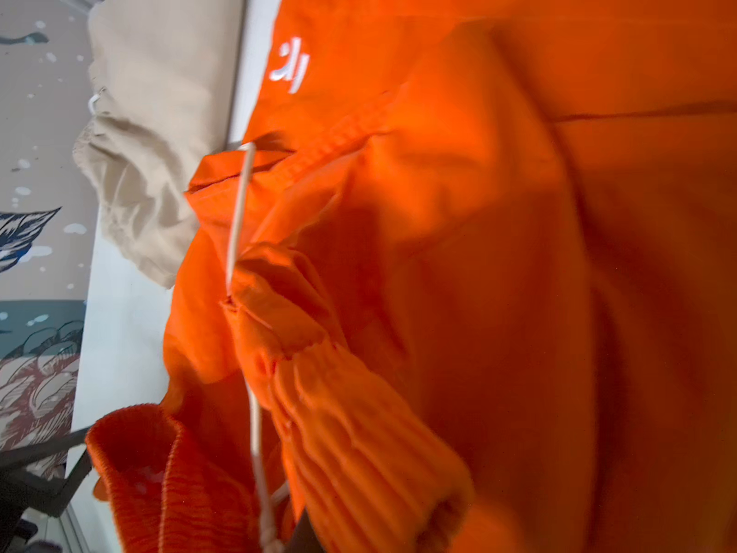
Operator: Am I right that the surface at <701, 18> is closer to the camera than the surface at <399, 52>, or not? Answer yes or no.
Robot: yes
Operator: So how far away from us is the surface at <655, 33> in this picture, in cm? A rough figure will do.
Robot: 10 cm
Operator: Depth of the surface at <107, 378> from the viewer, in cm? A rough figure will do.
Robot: 40 cm
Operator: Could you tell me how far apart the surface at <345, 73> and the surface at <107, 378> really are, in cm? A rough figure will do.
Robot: 46 cm
